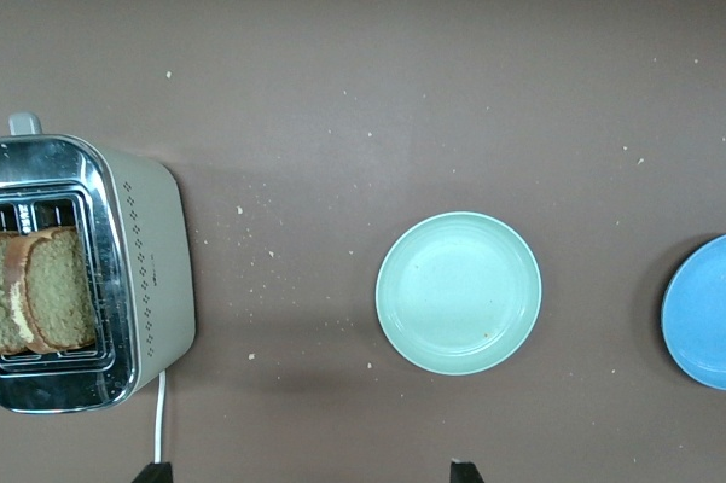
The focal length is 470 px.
To reach the pale green plate at (458, 280), the bread slice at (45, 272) would have to move horizontally in the image, toward the right.
Distance to the camera of the toaster, compared with the pale green plate at (458, 280): closer.
From the camera's view, the hand is located, with respect to the toaster, on the right.
Relative to the pale green plate at (458, 280), the bread slice in camera depth is closer.
Gripper direction (vertical, image) to get away from the bread slice: down.
Sliding the bread slice over to the toaster would move it in the image in this vertical direction: up.
